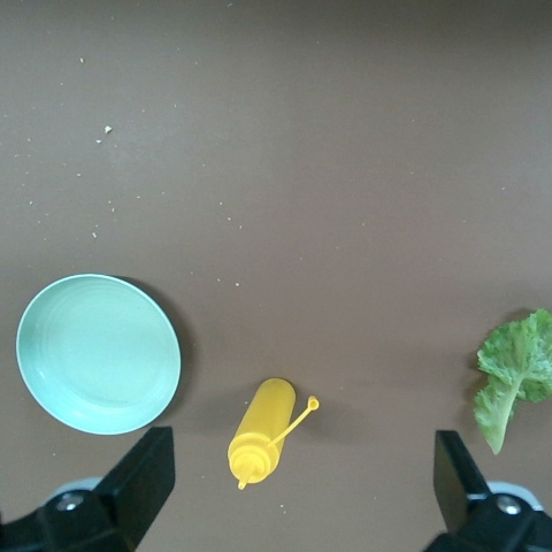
Q1. I'm about to grab the mint-green plate. How wide is it?
1: 0.20 m
2: 0.14 m
A1. 1

Q2. Please tell me the depth of the mint-green plate as seen from the camera.
1: 0.77 m
2: 0.54 m
3: 1.10 m
A2. 2

Q3. Which is nearest the camera out of the yellow squeeze bottle and the lettuce?
1: the lettuce
2: the yellow squeeze bottle
A3. 2

